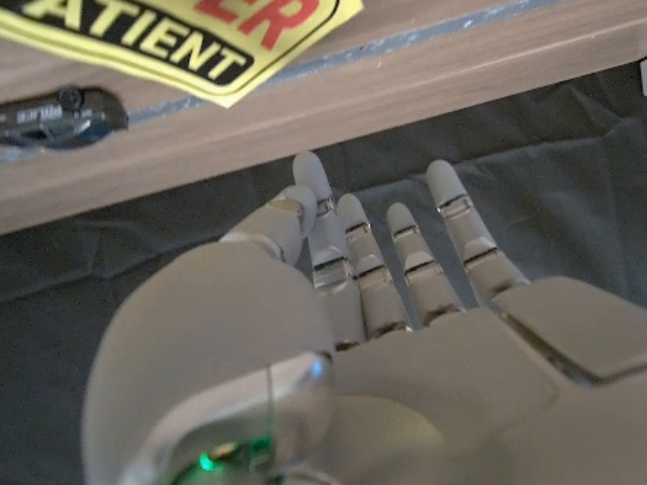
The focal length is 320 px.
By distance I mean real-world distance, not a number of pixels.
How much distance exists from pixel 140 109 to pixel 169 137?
0.223ft

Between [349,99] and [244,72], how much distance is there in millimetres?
137

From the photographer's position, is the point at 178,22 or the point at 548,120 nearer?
the point at 178,22

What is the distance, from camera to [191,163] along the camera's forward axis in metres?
0.393

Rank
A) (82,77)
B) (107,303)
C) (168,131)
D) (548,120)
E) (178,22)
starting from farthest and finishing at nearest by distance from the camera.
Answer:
1. (107,303)
2. (548,120)
3. (168,131)
4. (82,77)
5. (178,22)

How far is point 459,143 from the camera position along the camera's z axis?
1.492 ft

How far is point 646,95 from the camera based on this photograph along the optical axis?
0.420m

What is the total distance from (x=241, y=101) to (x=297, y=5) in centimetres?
10.8

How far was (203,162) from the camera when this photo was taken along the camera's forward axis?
0.399m

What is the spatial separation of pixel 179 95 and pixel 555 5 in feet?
0.833

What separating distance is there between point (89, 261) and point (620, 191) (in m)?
0.813

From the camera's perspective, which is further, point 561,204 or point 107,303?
point 107,303

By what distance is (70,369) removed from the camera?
1.924 feet

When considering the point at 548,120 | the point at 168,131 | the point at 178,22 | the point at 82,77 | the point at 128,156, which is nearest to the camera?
the point at 178,22

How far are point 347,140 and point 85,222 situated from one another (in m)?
0.430

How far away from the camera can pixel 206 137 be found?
314 millimetres

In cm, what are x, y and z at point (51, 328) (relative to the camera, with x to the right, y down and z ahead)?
(-45.7, 13.5, 58.0)

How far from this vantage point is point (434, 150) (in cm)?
45.8

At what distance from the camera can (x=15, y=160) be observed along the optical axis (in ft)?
0.849

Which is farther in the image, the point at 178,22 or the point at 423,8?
the point at 423,8

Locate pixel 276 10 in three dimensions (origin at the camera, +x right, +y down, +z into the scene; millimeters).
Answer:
(-20, -95, 149)

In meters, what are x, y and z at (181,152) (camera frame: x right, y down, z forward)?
(-0.140, -0.082, 0.337)

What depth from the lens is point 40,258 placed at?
0.564 metres
